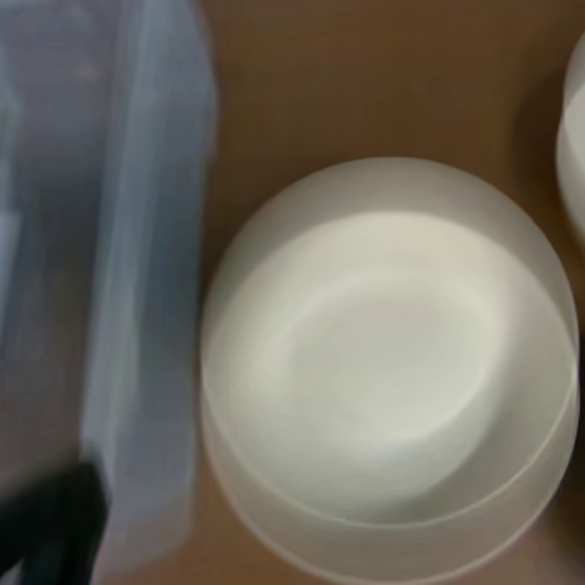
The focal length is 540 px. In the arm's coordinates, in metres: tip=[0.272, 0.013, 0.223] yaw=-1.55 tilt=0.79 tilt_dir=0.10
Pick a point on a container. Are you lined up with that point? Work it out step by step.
Container: pixel (390, 323)
Where the gripper would land, going straight down: (401, 486)
Error right in the picture: about -0.006 m
Error up in the picture: about 0.097 m
Picture right, in the arm's axes = (cos(yaw), sin(yaw)) = (cos(-1.55), sin(-1.55)) = (0.021, -1.000)
Picture up, in the arm's axes = (-sin(yaw), cos(yaw)) = (1.000, 0.021)
Move = error right * picture right + error up * picture up = -0.006 * (0.021, -1.000) + 0.097 * (1.000, 0.021) = (0.097, 0.008) m
New position = tip + move = (0.272, 0.013) + (0.097, 0.008) = (0.369, 0.021) m
Length of the move = sqrt(0.097^2 + 0.008^2) = 0.097 m
Lined up (within 0.02 m)? 0.097 >= 0.02, so no
